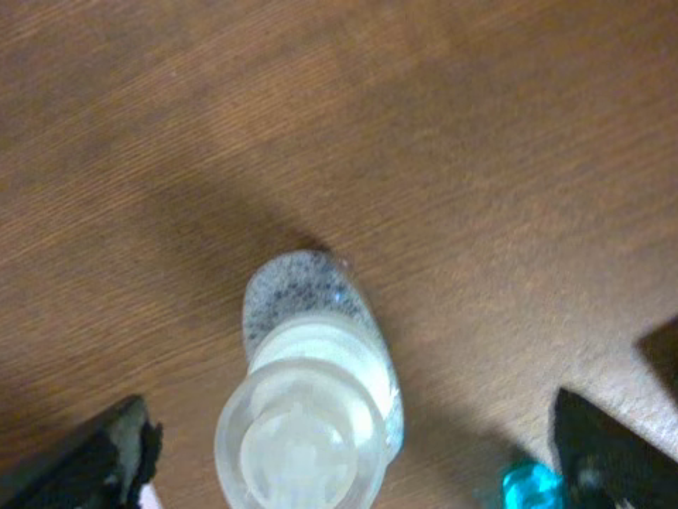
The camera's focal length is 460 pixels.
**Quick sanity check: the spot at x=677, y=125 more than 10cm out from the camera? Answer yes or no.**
Yes.

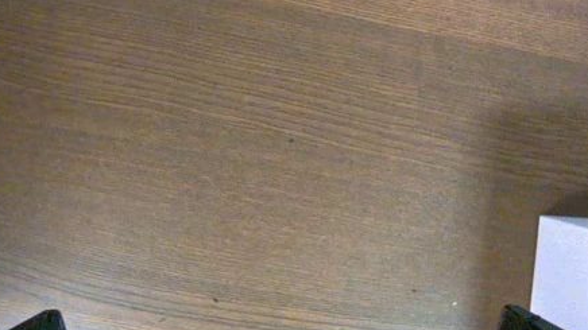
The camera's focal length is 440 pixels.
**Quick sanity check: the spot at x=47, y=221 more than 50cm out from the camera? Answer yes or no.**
No.

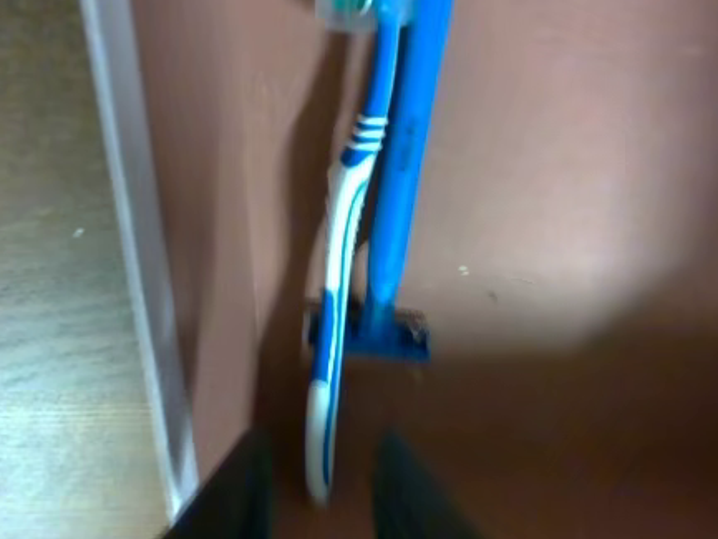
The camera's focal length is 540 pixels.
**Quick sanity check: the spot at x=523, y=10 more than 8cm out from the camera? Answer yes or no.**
Yes.

